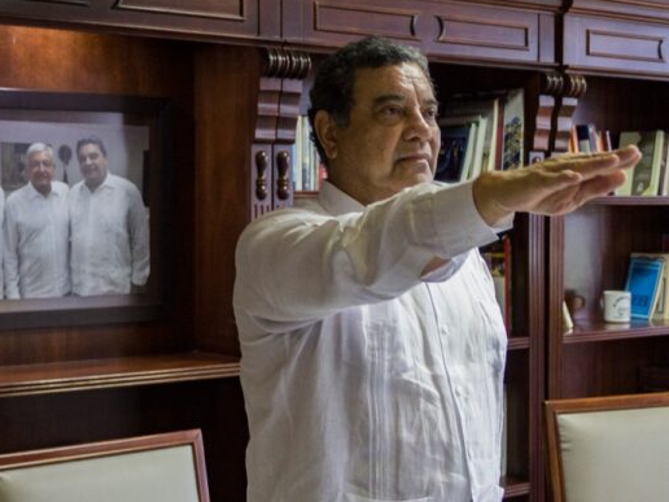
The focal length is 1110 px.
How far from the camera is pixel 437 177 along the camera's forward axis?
3.21 meters

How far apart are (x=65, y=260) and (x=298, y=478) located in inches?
52.2

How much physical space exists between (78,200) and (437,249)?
171 cm

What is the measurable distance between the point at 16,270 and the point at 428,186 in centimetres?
164

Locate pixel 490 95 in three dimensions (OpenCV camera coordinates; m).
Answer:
(0.45, -0.44, 3.19)

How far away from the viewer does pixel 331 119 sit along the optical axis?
1.64 meters

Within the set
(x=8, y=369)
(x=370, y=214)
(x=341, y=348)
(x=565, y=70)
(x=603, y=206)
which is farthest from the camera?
(x=603, y=206)

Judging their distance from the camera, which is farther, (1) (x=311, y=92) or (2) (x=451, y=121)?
(2) (x=451, y=121)

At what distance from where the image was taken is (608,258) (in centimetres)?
372

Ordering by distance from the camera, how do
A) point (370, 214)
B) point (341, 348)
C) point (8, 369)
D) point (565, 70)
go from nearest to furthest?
point (370, 214), point (341, 348), point (8, 369), point (565, 70)

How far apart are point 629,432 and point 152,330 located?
3.97 feet

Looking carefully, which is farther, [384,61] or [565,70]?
[565,70]

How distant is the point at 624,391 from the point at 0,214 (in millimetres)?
2210

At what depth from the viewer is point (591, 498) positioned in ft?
6.90

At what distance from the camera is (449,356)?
155 centimetres

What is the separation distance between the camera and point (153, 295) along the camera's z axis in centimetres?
279

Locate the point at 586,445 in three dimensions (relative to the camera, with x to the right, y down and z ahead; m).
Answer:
(0.47, 0.37, 2.12)

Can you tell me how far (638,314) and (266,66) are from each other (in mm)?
1667

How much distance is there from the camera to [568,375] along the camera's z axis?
3.63 metres

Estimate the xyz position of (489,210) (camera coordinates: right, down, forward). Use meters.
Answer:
(0.15, -0.04, 1.09)

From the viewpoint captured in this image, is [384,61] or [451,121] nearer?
[384,61]

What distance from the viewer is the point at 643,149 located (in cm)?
364

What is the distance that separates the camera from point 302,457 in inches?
59.2
